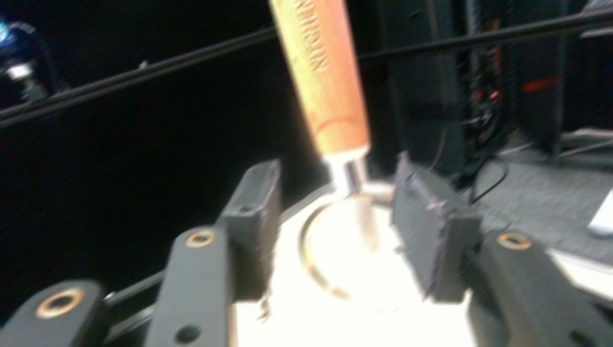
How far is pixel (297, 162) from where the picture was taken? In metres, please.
1.43 metres.
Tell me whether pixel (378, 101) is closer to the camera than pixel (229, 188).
Nope.
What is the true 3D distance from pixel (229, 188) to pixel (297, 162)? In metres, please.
0.34 metres.
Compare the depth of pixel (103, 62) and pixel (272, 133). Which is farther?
Pixel (272, 133).
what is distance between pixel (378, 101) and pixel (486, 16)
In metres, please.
0.67 metres.
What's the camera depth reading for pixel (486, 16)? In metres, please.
1.54 metres.
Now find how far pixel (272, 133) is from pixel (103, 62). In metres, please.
0.64 metres.
